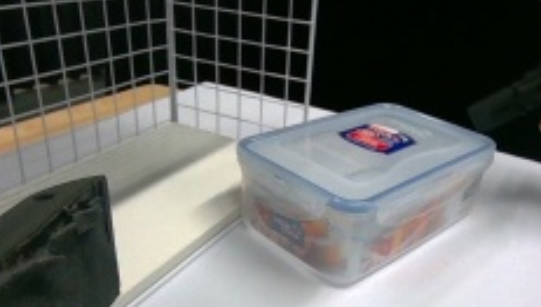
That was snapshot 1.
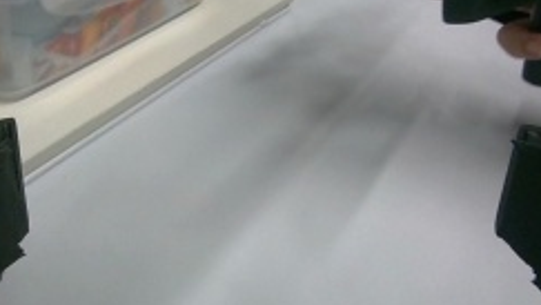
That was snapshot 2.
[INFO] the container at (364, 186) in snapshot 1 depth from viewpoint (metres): 0.322
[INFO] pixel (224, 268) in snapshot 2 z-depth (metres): 0.209
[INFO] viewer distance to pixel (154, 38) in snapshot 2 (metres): 0.297
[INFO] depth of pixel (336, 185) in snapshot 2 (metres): 0.268
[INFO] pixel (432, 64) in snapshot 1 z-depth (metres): 0.967
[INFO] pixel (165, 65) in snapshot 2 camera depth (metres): 0.280
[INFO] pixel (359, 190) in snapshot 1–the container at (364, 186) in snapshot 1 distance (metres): 0.009
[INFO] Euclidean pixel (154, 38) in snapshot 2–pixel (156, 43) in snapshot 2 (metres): 0.005
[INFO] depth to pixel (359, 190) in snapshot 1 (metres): 0.314
